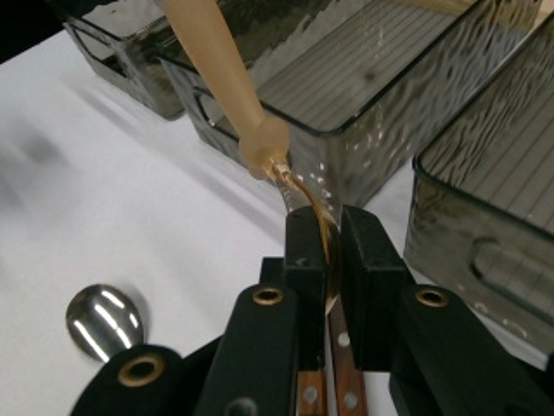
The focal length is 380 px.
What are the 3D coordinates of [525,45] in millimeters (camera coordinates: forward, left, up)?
(180, -123, 80)

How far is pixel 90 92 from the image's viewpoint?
38.2 cm

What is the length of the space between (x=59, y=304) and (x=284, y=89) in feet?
0.748

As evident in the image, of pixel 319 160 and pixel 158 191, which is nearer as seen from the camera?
pixel 319 160

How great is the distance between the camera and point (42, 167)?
327 millimetres

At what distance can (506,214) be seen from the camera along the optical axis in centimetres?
12.7

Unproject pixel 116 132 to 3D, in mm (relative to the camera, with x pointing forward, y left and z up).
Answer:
(333, 139, 66)

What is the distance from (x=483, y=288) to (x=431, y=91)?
0.116 metres

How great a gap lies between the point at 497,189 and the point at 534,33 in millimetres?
84

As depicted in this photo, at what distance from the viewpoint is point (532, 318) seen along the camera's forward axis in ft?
0.496

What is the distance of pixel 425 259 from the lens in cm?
18.6

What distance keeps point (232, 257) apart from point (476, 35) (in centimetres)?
20.0

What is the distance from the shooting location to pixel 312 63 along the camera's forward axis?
0.330 metres

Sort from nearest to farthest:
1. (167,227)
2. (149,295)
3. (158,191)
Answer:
1. (149,295)
2. (167,227)
3. (158,191)

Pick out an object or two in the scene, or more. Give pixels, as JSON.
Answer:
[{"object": "wooden-handled utensil", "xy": [219, 70]}]

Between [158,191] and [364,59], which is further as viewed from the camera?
[364,59]

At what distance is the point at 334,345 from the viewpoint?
0.177m

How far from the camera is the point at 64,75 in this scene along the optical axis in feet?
1.369
